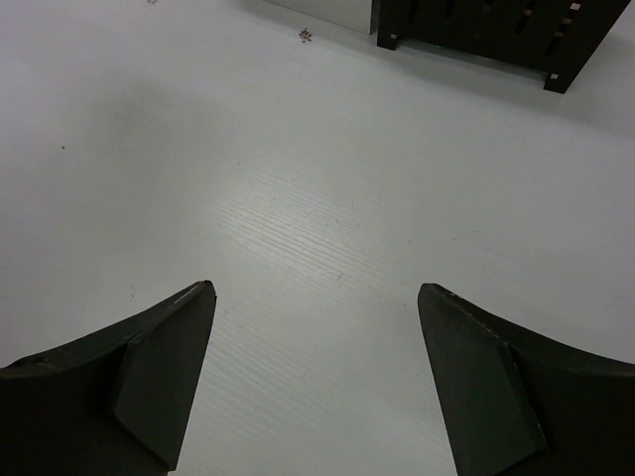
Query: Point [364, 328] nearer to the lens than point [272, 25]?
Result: Yes
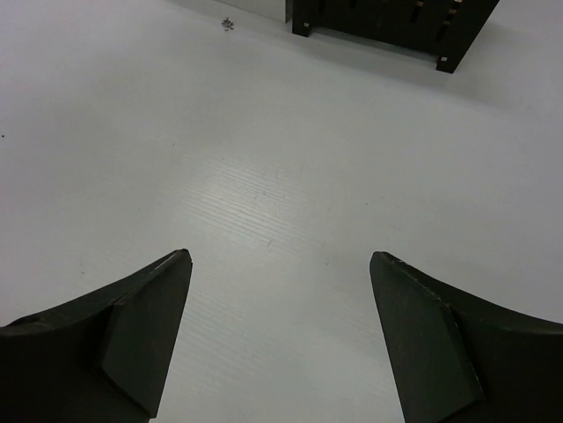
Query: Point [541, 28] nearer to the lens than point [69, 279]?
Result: No
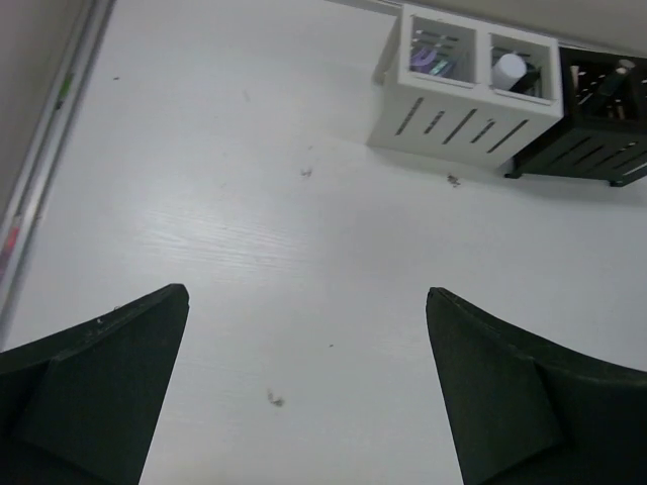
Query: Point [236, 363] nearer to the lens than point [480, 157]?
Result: Yes
